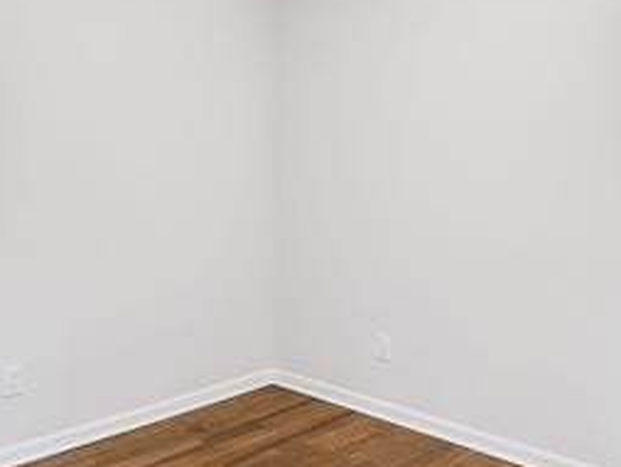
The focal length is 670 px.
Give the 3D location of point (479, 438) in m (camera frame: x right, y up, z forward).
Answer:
(0.80, -0.94, 3.14)

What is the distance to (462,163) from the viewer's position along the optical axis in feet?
10.2

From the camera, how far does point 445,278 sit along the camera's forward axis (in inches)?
127

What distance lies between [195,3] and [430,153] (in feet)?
5.01

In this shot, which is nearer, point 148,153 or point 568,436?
point 568,436

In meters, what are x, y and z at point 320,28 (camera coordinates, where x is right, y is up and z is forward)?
(0.07, 1.17, 3.73)

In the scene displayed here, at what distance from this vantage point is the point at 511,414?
3.02 m

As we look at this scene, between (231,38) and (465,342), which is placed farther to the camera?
(231,38)

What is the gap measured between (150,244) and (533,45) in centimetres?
213

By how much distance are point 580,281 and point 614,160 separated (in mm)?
519

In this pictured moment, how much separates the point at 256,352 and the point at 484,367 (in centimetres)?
149

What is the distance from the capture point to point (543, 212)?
9.25 ft

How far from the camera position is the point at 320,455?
313cm

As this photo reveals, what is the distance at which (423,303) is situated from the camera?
335 cm

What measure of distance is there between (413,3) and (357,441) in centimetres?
215

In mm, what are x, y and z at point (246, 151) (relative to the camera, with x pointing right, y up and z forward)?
(-355, 493, 3938)

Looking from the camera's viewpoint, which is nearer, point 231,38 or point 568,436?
point 568,436

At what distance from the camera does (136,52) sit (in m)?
3.40

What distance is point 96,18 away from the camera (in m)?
3.24

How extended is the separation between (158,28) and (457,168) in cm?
170

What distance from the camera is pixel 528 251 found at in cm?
289
